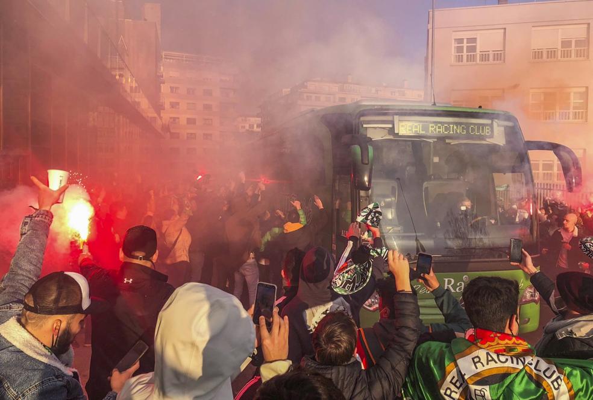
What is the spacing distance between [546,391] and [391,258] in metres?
0.86

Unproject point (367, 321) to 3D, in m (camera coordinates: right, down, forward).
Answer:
(0.74, 1.26, 4.83)

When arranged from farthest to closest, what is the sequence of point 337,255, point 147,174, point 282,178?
point 147,174, point 282,178, point 337,255

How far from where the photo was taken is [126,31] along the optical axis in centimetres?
3778

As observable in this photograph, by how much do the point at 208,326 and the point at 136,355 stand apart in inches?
32.5

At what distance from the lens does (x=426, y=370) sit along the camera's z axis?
1972 millimetres

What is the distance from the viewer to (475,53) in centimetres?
2453

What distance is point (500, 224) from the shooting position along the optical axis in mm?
5328

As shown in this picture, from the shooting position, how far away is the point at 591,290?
2.27 m

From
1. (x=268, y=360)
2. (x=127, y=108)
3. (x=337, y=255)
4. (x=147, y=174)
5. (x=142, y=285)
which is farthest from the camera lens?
(x=147, y=174)

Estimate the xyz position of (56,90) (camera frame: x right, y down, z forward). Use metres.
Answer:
(-4.07, -1.85, 7.94)

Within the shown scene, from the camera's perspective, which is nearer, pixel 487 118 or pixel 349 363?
pixel 349 363

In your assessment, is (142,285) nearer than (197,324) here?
No

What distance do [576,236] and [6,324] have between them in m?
7.22

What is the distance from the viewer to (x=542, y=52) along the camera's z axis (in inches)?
937

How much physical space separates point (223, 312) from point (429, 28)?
26922 millimetres

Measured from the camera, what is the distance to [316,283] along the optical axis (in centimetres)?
290

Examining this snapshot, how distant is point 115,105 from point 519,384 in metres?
13.3

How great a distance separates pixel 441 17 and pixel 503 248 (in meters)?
22.8

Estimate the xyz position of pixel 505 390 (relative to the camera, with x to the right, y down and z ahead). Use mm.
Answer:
(797, 722, 1777)

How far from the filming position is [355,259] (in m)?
2.99

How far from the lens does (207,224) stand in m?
7.01

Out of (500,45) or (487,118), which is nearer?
(487,118)
